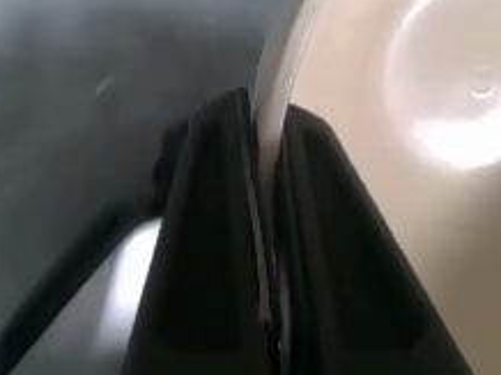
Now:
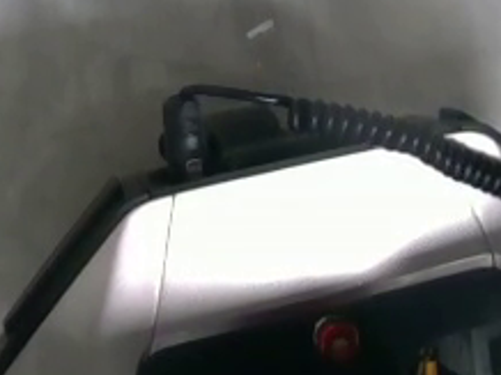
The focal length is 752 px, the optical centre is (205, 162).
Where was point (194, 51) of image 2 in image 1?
[183, 86]
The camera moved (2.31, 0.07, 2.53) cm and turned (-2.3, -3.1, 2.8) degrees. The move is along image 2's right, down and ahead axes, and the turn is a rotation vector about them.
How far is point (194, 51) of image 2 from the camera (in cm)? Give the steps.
Match in image 1: (183, 86)
Lens distortion: small
Corrected for the turn = (183, 86) rotated by (2.3, 3.1, -2.8) degrees = (219, 56)
Shift in x = 219 − 194 = 25 px
Pixels from centre = 219 − 205 = 14 px
Depth = (focal length × move right − pixels from centre × move ahead) / shift = (752 × 2.31 − 14 × 2.53) / 25 = (1737.12 − 35.42) / 25 = 1701.7 / 25 = 68.1 cm
